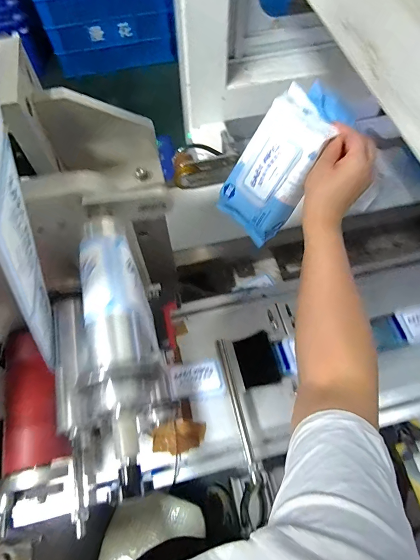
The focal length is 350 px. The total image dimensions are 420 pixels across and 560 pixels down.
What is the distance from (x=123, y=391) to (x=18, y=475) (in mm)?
243

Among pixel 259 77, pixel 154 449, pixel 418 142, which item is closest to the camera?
pixel 418 142

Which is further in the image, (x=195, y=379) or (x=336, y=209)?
(x=195, y=379)

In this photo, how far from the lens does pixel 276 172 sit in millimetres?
452

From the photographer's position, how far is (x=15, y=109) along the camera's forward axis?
1.028 feet

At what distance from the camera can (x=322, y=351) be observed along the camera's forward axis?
1.218 ft

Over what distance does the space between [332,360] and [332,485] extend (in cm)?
14.0

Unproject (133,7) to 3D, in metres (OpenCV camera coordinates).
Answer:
(-0.467, -1.672, 2.137)

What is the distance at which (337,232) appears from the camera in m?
0.398

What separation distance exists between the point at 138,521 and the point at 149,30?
2.628 m

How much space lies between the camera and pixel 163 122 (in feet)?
8.773

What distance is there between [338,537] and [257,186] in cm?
38.7

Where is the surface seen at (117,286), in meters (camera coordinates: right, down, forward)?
(-0.052, 0.004, 0.197)

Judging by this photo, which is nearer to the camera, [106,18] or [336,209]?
[336,209]

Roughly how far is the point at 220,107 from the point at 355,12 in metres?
0.786

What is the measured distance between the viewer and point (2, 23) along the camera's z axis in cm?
199.2

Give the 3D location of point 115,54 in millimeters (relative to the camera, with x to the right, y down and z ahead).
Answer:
(-636, -1508, 2333)

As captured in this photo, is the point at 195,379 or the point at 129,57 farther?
the point at 129,57

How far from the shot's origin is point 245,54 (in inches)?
35.03

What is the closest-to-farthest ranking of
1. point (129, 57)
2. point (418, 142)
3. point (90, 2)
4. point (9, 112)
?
point (418, 142) → point (9, 112) → point (90, 2) → point (129, 57)

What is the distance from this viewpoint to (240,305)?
601 millimetres

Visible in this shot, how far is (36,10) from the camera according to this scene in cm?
204.6

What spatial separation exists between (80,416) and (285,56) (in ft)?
3.107
